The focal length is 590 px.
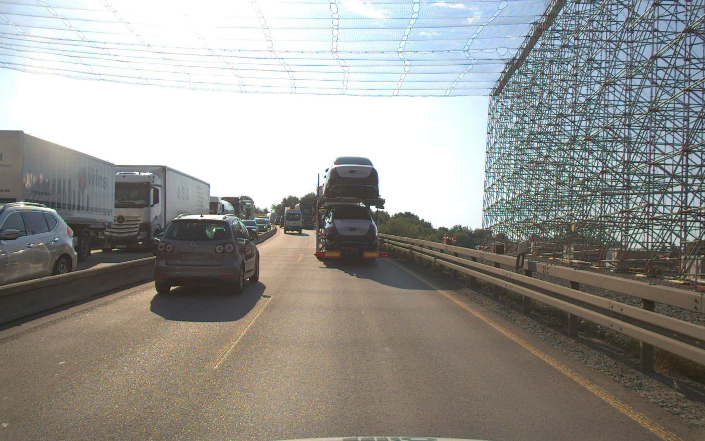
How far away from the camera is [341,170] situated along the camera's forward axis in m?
20.1

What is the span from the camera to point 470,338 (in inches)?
310

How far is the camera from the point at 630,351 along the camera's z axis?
24.1ft

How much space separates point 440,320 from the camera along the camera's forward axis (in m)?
9.26

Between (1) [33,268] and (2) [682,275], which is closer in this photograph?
(1) [33,268]

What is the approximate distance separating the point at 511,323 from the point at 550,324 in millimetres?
574

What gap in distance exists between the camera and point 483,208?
63916 mm

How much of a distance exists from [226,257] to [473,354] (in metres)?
5.88

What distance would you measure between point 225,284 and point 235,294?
0.59 meters

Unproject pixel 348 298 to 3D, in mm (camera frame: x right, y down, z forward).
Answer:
(-193, 1534, 11635)

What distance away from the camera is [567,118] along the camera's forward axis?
35861 mm

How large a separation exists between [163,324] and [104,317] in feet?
3.80

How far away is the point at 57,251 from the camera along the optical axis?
11221mm

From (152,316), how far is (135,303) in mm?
1673

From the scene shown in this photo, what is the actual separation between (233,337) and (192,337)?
51 centimetres

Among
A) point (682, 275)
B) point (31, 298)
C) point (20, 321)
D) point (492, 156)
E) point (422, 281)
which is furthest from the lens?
point (492, 156)

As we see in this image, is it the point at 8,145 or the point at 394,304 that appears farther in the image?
the point at 8,145

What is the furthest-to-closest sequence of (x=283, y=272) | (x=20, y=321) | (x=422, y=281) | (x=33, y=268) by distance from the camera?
(x=283, y=272) → (x=422, y=281) → (x=33, y=268) → (x=20, y=321)

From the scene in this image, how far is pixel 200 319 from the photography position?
353 inches

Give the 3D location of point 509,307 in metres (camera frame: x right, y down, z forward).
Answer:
(2.77, 1.58, 10.87)

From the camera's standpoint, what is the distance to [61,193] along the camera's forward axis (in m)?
18.8

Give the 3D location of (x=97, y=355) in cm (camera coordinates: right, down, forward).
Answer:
(-290, 146, 658)

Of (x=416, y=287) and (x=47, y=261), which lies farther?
(x=416, y=287)
